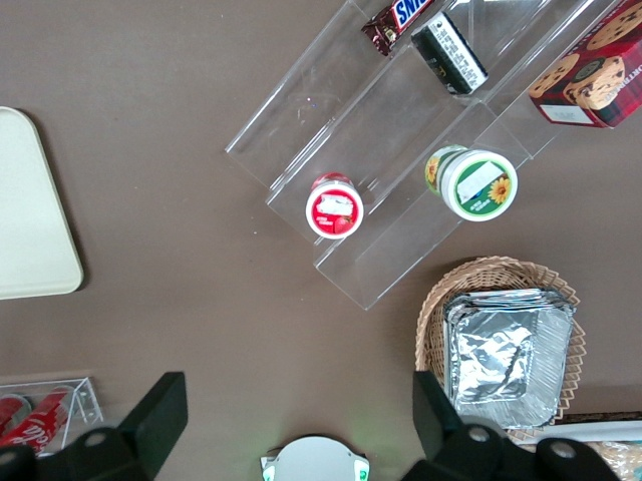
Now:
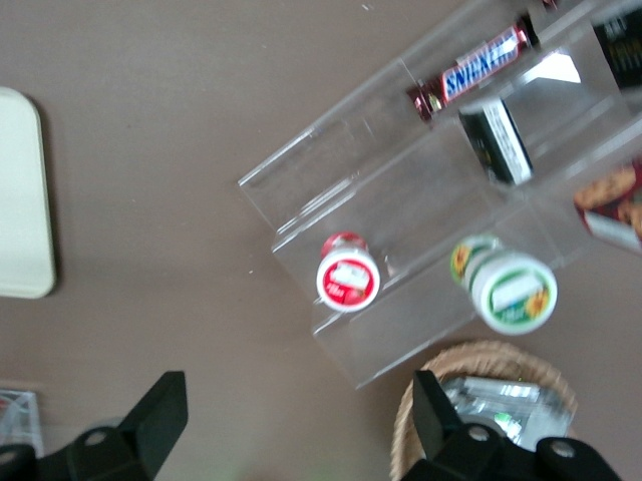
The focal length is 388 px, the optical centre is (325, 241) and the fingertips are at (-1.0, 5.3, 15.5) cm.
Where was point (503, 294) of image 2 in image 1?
[468, 187]
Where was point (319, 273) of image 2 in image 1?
[307, 208]
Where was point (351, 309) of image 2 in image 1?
[342, 235]
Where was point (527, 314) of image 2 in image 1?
[493, 200]
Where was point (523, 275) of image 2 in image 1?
[482, 166]
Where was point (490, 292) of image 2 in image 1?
[454, 188]
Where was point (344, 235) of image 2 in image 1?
[328, 175]
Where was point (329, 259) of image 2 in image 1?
[313, 194]
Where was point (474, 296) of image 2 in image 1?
[444, 196]
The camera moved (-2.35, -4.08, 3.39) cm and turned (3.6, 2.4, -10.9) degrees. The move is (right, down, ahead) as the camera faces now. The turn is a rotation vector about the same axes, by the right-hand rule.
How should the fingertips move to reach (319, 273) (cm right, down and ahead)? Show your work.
Same point in image 1: (307, 208)
Lens distortion: small
Without the rotation = (307, 208) rotated by (-3.6, -2.4, 10.9) degrees = (295, 228)
Disparity in y = 228 - 273 = -45 px
Pixels from centre = 228 - 241 = -13 px
Depth = (focal length * move down - pixels from centre * move ahead) / disparity = (388 * (-4.08) - (-13) * 3.39) / (-45) = (-1583.04 - (-44.07)) / (-45) = -1538.97 / (-45) = 34.2 cm
Right of the camera = (x - centre x) * depth / focal length = (319 - 325) * 34.2 / 388 = -0.5 cm
Down from the camera = (y - centre y) * depth / focal length = (273 - 241) * 34.2 / 388 = 2.8 cm
Offset = (right, down, depth) - fingertips = (-0.5, 2.8, 34.2) - (-1.0, 5.3, 15.5) = (0.5, -2.5, 18.7) cm
Between the fingers? no
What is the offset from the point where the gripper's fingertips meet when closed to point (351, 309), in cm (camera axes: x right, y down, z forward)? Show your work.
Same point in image 1: (342, 235)
Lens distortion: small
Without the rotation = (342, 235) rotated by (-3.6, -2.4, 10.9) degrees = (324, 261)
Disparity in y = 261 - 309 = -48 px
Pixels from centre = 261 - 241 = 20 px
Depth = (focal length * move down - pixels from centre * move ahead) / disparity = (388 * (-4.08) - 20 * 3.39) / (-48) = (-1583.04 - 67.8) / (-48) = -1650.84 / (-48) = 34.4 cm
Right of the camera = (x - centre x) * depth / focal length = (351 - 325) * 34.4 / 388 = 2.3 cm
Down from the camera = (y - centre y) * depth / focal length = (309 - 241) * 34.4 / 388 = 6.0 cm
Offset = (right, down, depth) - fingertips = (2.3, 6.0, 34.4) - (-1.0, 5.3, 15.5) = (3.3, 0.7, 18.9) cm
Between the fingers? no
